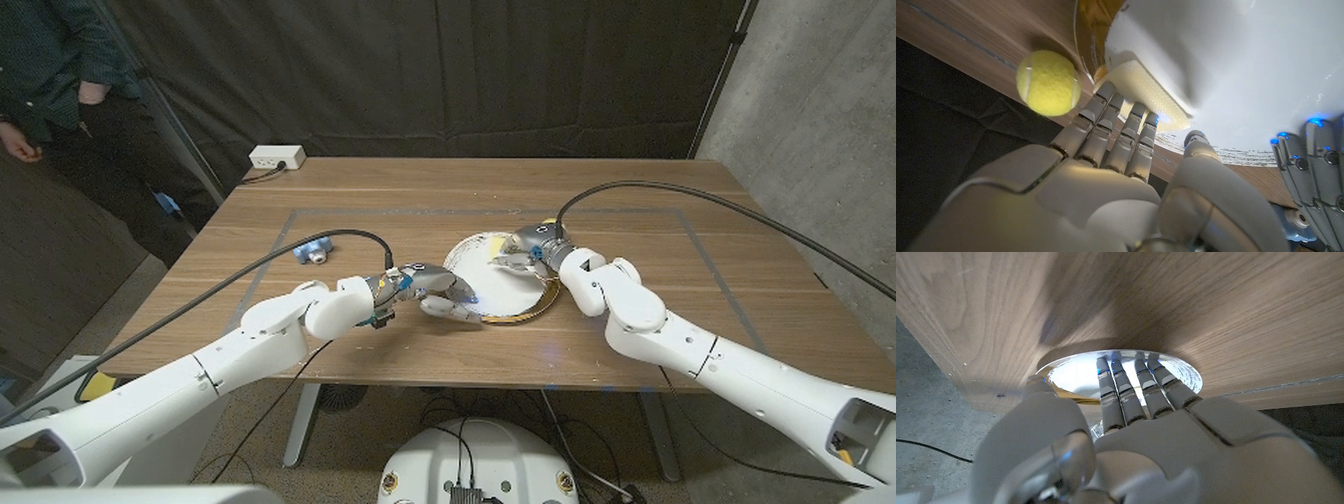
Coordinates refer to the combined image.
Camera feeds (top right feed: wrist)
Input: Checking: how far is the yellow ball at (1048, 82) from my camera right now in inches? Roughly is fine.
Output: 5 inches.
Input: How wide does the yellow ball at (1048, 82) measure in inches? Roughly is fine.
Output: 2 inches.
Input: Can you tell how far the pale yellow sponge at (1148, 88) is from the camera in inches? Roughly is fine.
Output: 5 inches.
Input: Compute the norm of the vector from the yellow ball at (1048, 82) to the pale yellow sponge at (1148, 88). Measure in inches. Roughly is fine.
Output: 4 inches.
